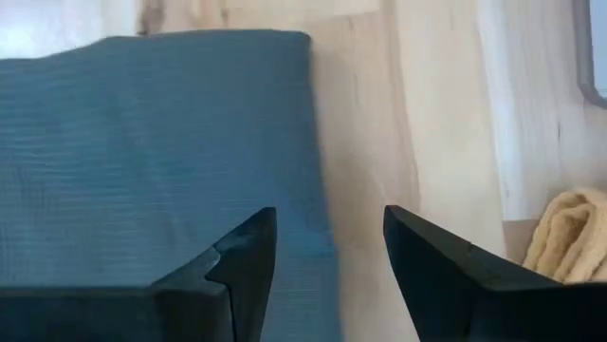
> Can you confirm the yellow cloth seen at 568,233 lies to the right of the end effector? Return a boolean.
True
> what's the forward distance to the yellow cloth seen at 568,233 from the fingertips along the gripper's axis
Reply in plain English.
The remaining forward travel before the fingers are even with the yellow cloth seen at 568,233 is 2.0 cm.
